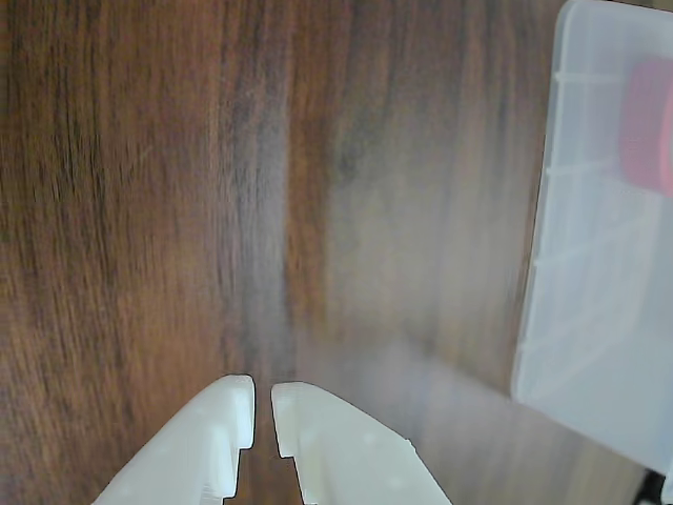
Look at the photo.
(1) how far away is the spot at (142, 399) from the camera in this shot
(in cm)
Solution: 11.4 centimeters.
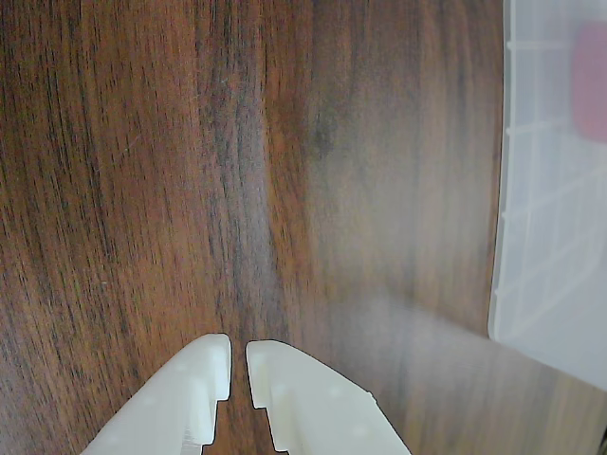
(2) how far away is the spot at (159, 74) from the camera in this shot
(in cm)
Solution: 9.2 centimeters.
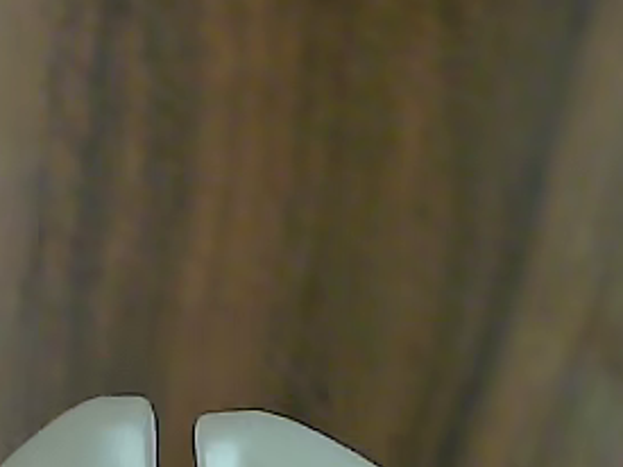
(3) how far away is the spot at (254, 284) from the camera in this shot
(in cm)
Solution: 19.9 centimeters.
